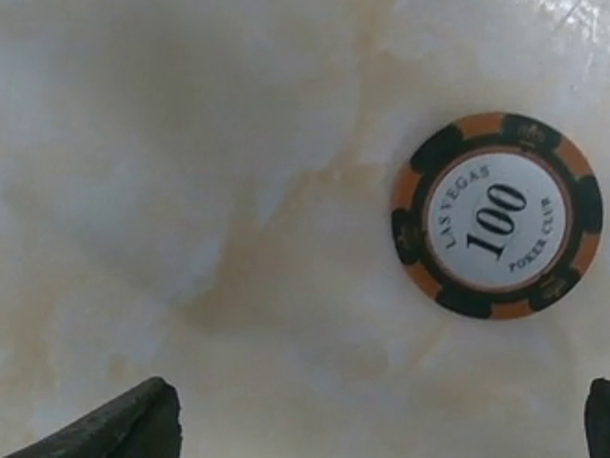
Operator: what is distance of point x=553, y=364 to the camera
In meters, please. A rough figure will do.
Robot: 0.16 m
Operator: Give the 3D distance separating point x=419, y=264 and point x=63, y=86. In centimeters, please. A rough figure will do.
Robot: 8 cm
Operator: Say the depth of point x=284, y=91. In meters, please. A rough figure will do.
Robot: 0.15 m
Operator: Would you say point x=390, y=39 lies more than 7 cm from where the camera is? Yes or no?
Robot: Yes
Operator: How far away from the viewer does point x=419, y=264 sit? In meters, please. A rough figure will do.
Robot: 0.16 m
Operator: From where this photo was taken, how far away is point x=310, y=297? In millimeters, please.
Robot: 161 mm
